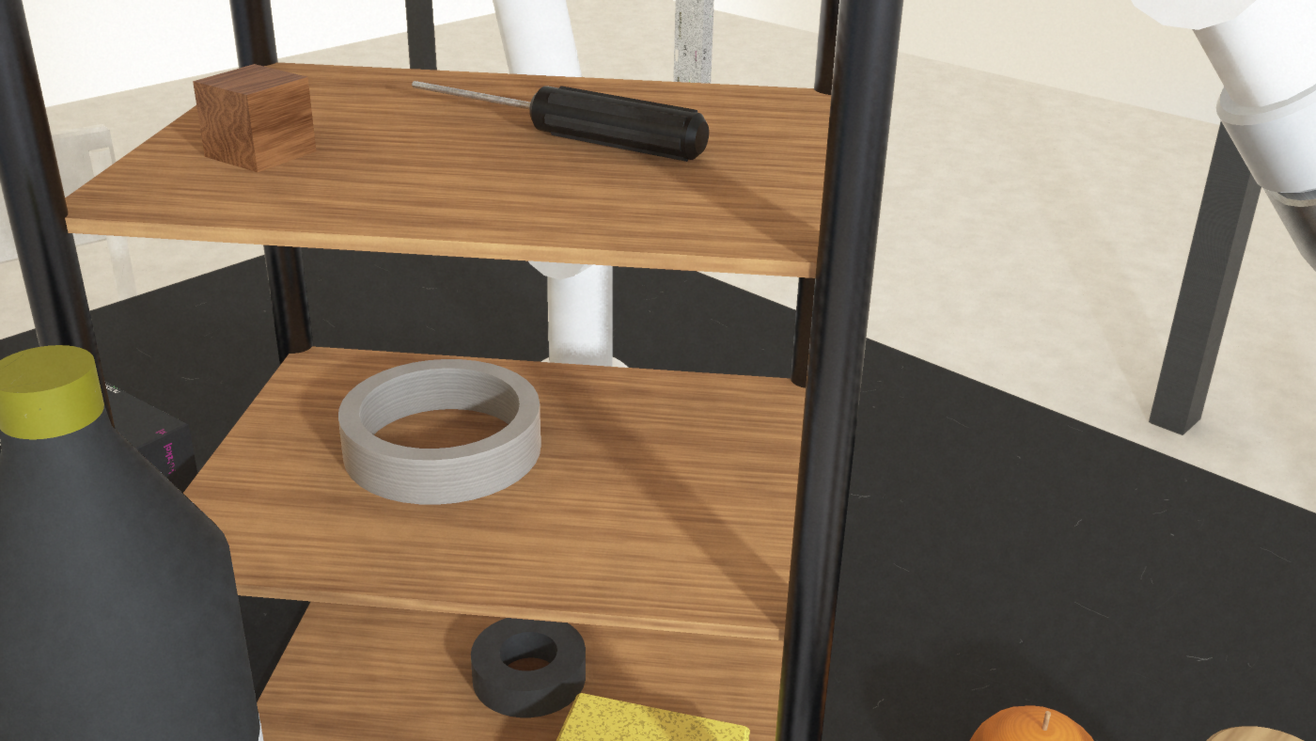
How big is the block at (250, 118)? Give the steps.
Physical size ~ 4.3 cm
Edge pixels: (200, 126), (311, 109)
Size in the image = sqrt((311 - 200)**2 + (126 - 109)**2) = 112 px
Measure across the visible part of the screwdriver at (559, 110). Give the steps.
Physical size ~ 2.1 cm
Edge pixels: (555, 135), (564, 86)
Size in the image = sqrt((564 - 555)**2 + (135 - 86)**2) = 50 px
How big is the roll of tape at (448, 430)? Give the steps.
Physical size ~ 9.1 cm
Edge pixels: (342, 440), (539, 423)
Size in the image = sqrt((539 - 342)**2 + (440 - 423)**2) = 198 px
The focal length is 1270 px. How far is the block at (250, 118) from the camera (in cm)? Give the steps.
Distance = focal length * physical size / size in the image = 1270 * 4.3 / 112 = 48.8 cm
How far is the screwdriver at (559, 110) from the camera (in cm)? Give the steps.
Distance = focal length * physical size / size in the image = 1270 * 2.1 / 50 = 53.3 cm
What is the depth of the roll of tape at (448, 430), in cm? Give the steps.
Distance = focal length * physical size / size in the image = 1270 * 9.1 / 198 = 58.4 cm
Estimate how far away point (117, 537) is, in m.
0.392
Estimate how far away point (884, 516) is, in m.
0.867
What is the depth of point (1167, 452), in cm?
272.2
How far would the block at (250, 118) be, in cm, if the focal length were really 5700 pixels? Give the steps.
Distance = focal length * physical size / size in the image = 5700 * 4.3 / 112 = 218.8 cm
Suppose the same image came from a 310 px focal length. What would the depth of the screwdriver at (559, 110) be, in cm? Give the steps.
Distance = focal length * physical size / size in the image = 310 * 2.1 / 50 = 13.0 cm
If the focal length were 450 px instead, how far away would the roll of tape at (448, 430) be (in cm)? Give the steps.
Distance = focal length * physical size / size in the image = 450 * 9.1 / 198 = 20.7 cm
